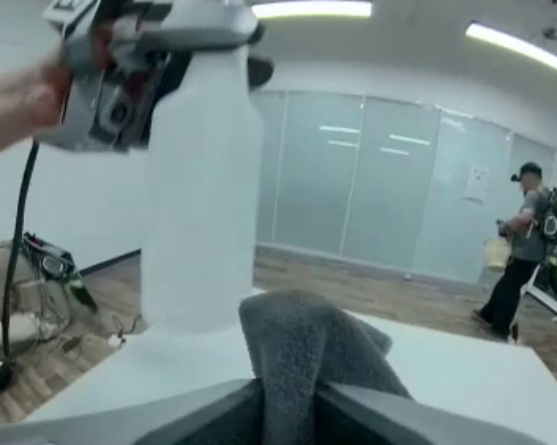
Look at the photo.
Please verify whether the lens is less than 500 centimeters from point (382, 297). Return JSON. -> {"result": true}
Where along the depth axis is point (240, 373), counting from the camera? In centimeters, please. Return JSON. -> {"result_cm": 34.1}
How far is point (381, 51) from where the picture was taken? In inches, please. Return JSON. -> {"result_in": 114.9}
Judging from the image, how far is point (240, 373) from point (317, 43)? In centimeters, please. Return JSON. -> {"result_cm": 406.9}
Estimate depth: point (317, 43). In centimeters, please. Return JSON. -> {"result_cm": 314.0}
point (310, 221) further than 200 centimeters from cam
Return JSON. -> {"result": true}
